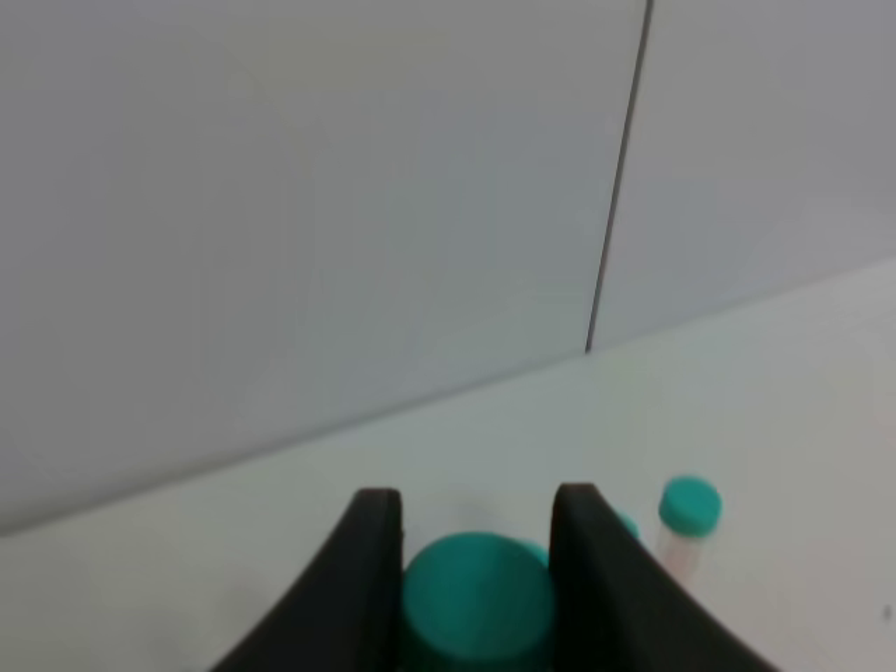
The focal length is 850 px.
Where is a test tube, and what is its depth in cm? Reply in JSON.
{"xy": [476, 616], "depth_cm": 10.6}
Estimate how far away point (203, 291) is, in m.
0.390
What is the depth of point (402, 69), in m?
0.374
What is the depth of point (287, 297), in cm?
41.5
